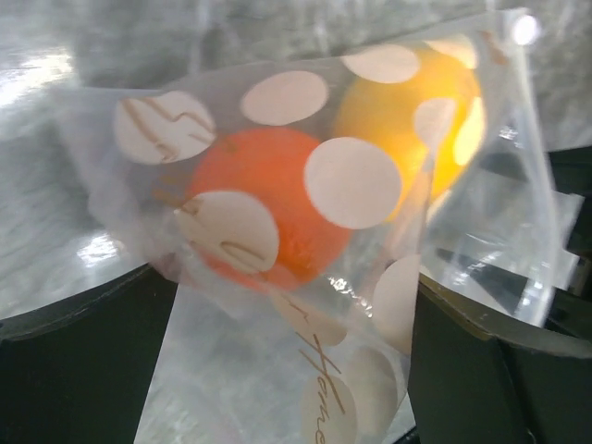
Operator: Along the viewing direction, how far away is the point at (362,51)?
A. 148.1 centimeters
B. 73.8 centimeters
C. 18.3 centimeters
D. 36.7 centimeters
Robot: C
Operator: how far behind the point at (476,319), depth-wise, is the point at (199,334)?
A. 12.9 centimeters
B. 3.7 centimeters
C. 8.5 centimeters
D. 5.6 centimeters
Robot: A
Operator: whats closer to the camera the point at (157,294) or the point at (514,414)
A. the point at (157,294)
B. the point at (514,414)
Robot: B
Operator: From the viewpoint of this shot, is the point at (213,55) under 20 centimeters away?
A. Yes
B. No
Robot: A
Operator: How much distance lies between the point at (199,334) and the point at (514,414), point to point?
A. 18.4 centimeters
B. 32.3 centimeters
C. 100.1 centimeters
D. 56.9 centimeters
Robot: A
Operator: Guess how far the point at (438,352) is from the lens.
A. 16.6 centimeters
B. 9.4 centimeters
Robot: B
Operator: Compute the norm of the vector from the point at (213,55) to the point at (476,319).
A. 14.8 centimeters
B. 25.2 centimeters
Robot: A
